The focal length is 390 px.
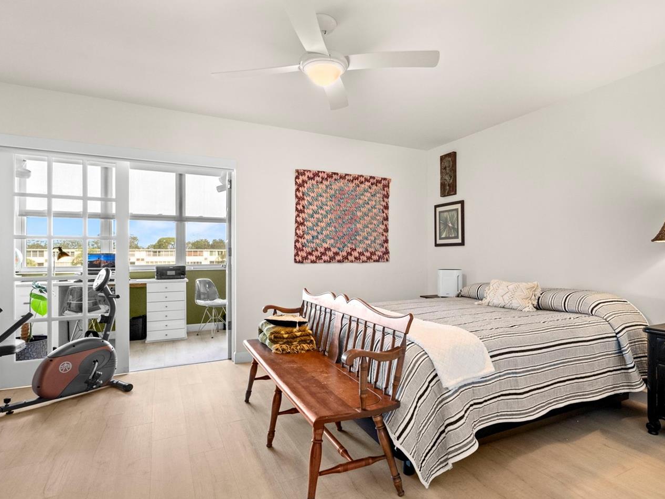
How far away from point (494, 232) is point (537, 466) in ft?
9.01

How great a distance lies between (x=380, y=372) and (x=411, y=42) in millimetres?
2195

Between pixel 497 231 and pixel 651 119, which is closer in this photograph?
pixel 651 119

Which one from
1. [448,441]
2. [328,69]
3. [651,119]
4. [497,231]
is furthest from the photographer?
[497,231]

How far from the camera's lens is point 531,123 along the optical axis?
3.88 metres

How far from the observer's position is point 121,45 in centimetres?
286

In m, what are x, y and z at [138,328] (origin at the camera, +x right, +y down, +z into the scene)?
(-2.74, 1.13, 5.75)

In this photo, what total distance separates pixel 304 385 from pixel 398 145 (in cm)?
396

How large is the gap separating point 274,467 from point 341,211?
3236 mm

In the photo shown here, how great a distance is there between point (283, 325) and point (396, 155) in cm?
329

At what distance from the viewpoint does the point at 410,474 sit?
2.03 m

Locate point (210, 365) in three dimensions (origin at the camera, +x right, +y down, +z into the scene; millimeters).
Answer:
(-1292, 1250, 4273)

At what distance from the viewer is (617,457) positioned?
2.11 metres

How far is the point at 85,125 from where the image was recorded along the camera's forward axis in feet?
12.6

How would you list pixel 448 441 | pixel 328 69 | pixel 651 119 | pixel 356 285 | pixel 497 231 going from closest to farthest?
pixel 448 441 → pixel 328 69 → pixel 651 119 → pixel 497 231 → pixel 356 285

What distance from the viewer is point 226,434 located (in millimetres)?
2621

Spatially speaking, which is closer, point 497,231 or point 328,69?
point 328,69

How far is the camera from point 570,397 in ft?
7.77

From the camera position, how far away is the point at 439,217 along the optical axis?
516 cm

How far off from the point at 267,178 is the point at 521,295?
118 inches

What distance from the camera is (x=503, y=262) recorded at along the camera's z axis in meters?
4.18

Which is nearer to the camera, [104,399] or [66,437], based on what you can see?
[66,437]

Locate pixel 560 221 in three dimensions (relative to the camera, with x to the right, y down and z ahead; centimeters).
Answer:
(223, -28, 359)
